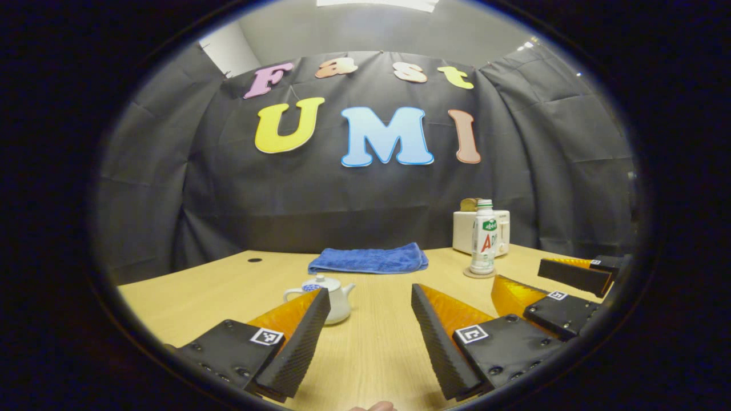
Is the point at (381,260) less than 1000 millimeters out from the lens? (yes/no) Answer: yes
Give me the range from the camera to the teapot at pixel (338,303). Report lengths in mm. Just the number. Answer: 245
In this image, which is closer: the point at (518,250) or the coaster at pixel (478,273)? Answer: coaster at pixel (478,273)
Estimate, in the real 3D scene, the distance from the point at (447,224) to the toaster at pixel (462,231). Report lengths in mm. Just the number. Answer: 101
